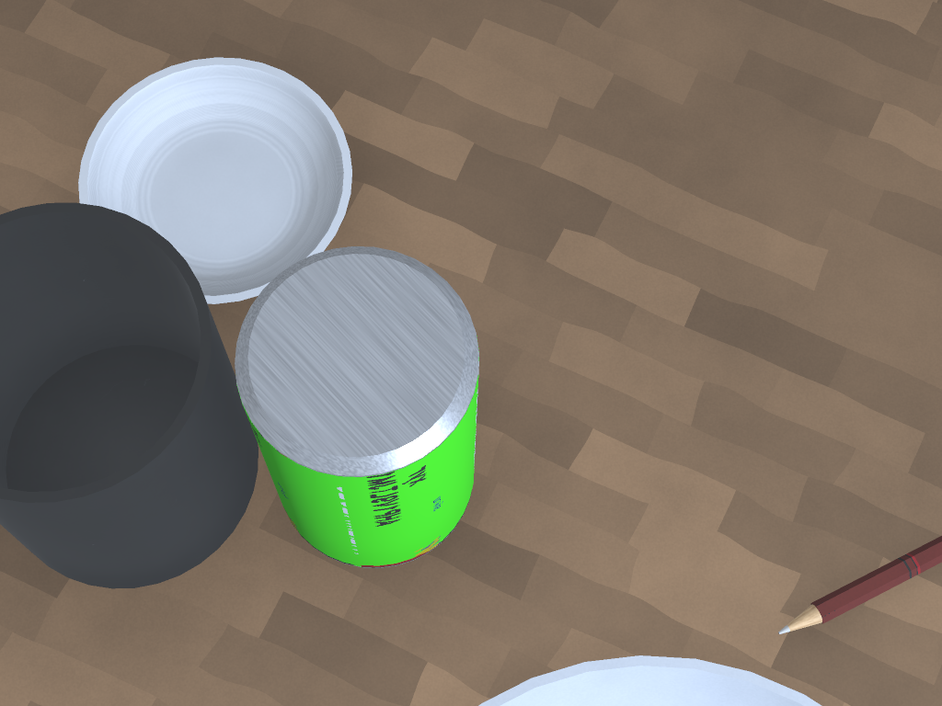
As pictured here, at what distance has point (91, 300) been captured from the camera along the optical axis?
514mm

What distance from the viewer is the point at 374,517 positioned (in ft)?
1.52

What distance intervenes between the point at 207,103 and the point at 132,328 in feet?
0.31

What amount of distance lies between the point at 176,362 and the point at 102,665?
105 millimetres

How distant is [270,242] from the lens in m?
0.57

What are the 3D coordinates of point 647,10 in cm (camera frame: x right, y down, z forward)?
(6.7, -13.0, 60.7)

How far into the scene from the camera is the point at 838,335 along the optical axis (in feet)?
1.85

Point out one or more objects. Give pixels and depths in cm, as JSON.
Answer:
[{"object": "bowl", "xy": [224, 169], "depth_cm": 57.8}]

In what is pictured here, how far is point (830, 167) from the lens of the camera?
0.58 metres

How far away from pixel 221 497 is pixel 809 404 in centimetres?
20.4

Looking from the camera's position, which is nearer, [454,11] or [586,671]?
[586,671]

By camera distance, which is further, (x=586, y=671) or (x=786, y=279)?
(x=786, y=279)

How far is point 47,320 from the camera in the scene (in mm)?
516

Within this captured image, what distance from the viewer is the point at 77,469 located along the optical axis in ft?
1.77

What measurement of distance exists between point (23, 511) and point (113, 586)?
0.325 ft

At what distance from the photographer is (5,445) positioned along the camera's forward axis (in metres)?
0.54

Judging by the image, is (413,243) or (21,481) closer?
(21,481)

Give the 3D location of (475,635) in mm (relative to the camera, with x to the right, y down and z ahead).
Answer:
(1, 93, 526)
